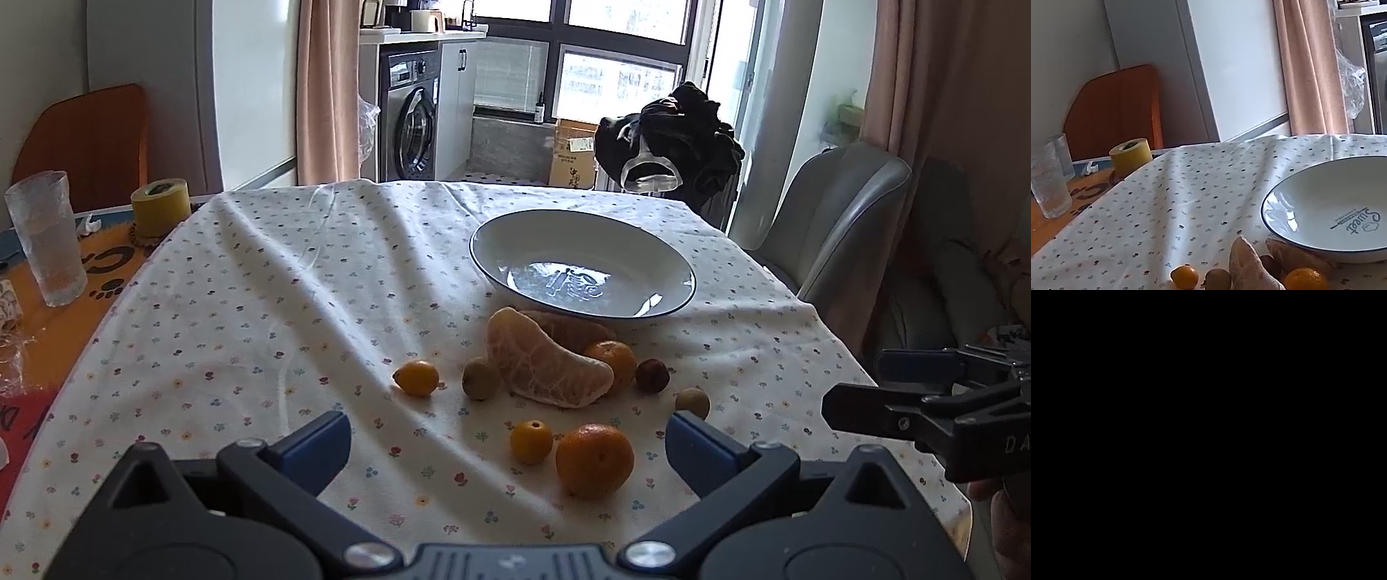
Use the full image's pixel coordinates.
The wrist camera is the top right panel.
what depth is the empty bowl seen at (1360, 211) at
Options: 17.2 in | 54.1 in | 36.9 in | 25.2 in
17.2 in

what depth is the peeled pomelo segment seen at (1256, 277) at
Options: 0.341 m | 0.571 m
0.341 m

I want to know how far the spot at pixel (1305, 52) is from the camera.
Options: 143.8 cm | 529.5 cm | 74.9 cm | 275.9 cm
143.8 cm

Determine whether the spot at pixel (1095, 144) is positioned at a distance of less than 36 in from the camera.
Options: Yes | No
No

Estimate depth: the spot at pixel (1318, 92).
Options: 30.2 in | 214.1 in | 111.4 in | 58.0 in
58.0 in

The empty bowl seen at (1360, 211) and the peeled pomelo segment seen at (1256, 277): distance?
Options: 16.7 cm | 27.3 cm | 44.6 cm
16.7 cm

